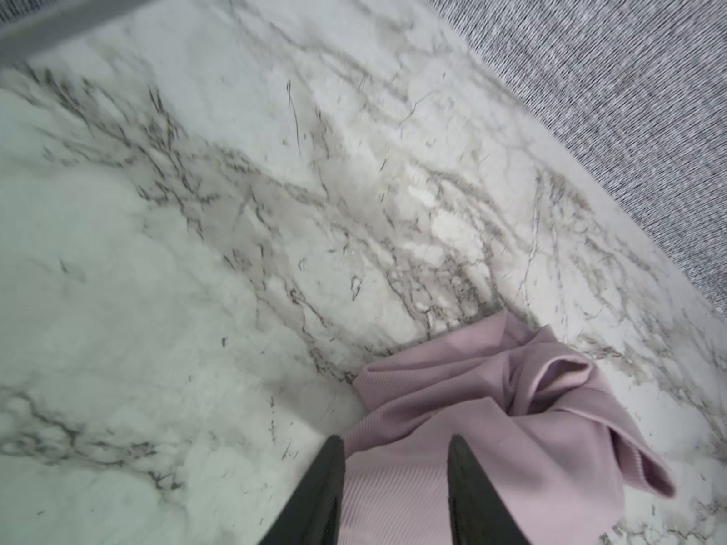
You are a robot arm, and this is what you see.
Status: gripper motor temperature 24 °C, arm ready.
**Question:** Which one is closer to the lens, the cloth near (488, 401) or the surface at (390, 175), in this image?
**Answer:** cloth near (488, 401)

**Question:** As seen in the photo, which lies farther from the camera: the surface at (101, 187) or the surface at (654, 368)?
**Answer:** surface at (654, 368)

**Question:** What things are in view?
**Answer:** Pink cloth, marbled surface, gripper fingers, grey textured area

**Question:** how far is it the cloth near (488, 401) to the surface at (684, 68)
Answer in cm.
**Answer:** 44.3

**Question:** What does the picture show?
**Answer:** A crumpled pink cloth lies on a white marble-patterned surface, with dark gripper fingers at the bottom edge and a grey textured area at the upper right.

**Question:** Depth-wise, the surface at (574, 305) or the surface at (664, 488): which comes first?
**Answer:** surface at (664, 488)

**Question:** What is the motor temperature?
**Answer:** The gripper motor temperature is 24 °C.

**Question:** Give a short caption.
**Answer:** Crumpled pink cloth on marbled surface

